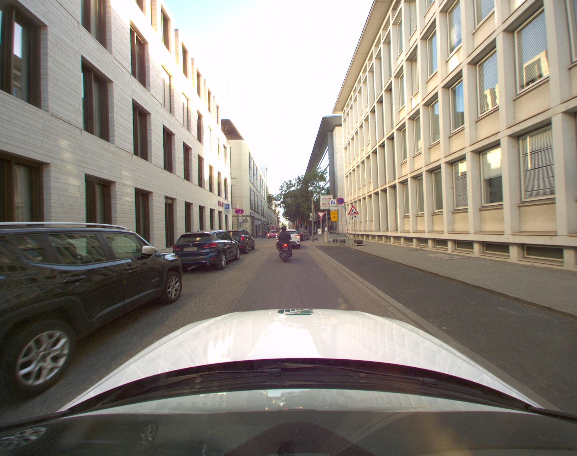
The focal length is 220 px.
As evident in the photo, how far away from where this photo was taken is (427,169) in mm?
10511

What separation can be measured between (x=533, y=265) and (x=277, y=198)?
3847 centimetres

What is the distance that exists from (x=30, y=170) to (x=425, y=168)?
48.9ft

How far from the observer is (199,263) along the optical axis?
7892 millimetres

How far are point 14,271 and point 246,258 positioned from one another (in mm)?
9737

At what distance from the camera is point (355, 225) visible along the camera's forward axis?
873 inches

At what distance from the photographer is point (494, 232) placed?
7159 millimetres

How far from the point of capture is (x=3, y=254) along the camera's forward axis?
198 cm

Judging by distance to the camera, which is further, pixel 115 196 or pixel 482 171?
pixel 115 196

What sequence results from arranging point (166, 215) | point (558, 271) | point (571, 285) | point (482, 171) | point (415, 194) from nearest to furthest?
1. point (571, 285)
2. point (558, 271)
3. point (482, 171)
4. point (415, 194)
5. point (166, 215)

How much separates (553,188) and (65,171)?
13909 millimetres

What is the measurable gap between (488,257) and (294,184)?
38448mm

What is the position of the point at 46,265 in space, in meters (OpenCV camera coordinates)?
(-2.59, 0.41, 2.27)

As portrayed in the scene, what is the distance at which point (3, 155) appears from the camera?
5.52m

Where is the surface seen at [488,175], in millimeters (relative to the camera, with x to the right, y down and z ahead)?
(6971, -1802, 7679)

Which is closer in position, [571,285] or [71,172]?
[571,285]

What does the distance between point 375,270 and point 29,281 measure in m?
7.55

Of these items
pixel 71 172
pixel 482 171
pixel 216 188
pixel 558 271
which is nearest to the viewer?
pixel 558 271

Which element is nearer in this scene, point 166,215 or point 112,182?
point 112,182

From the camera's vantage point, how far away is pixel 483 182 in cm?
787

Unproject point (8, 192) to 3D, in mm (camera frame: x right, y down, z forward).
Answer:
(-7469, -875, 5672)

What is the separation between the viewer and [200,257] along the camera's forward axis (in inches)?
308

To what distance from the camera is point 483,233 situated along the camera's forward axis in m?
7.56
